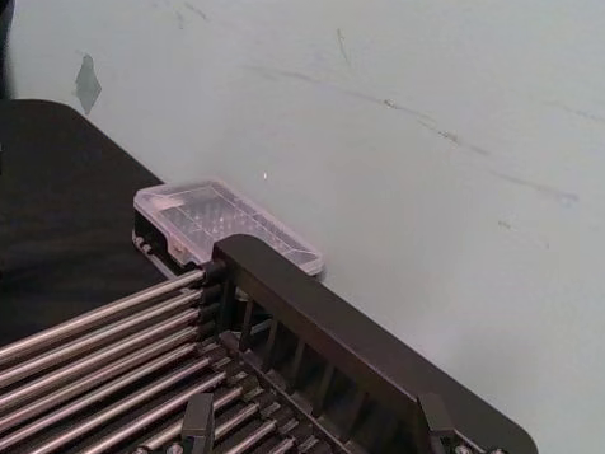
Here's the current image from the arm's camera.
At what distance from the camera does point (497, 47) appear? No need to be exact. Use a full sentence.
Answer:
Point (497, 47) is at a depth of 28 centimeters.
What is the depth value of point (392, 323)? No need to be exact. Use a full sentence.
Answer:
The camera depth at point (392, 323) is 38 centimeters.
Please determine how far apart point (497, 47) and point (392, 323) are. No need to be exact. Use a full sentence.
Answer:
In the real scene, point (497, 47) and point (392, 323) are separated by 21 centimeters, point to point.
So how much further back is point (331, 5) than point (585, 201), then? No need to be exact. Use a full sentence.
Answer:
The additional distance from the camera to point (331, 5), beyond point (585, 201), is 9 centimeters.
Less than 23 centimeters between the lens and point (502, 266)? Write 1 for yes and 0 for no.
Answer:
0
